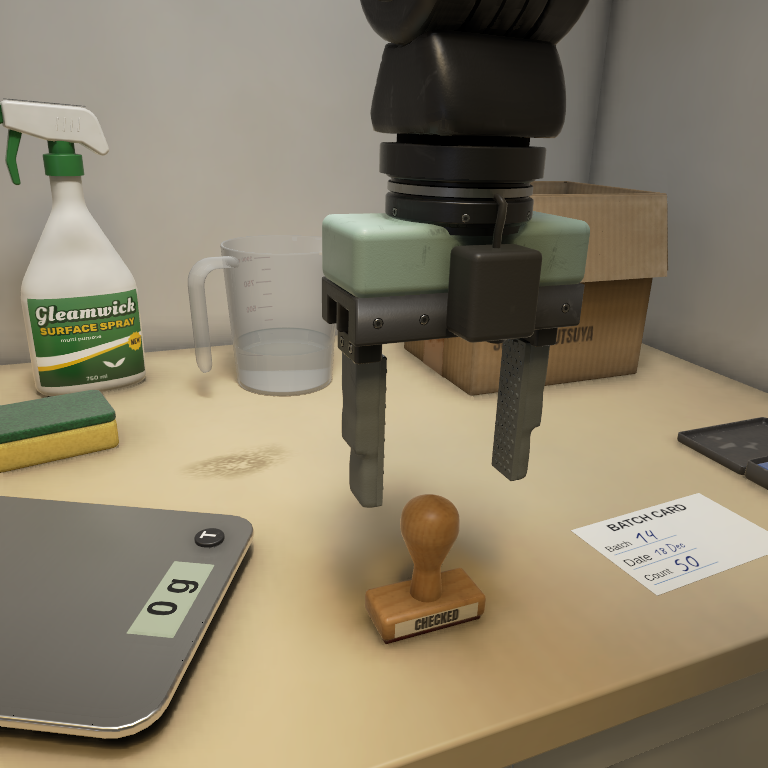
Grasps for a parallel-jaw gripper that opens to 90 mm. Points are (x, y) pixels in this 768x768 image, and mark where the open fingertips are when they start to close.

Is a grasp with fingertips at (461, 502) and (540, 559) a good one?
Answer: No

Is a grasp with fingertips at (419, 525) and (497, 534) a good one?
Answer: No

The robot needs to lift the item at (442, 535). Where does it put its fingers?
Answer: [[386, 546], [468, 554]]

